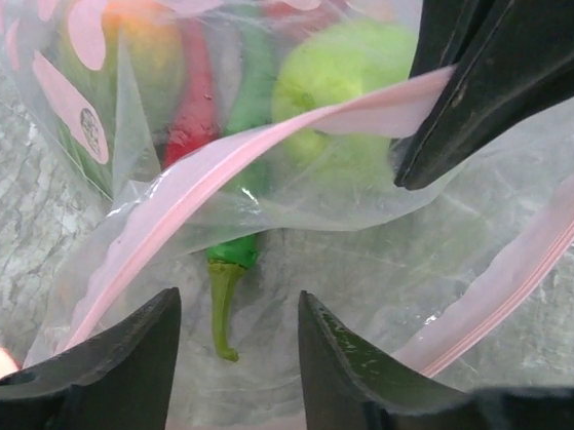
In the pointing direction, the distance still to close between the jaws and the long green pod is 4 cm.
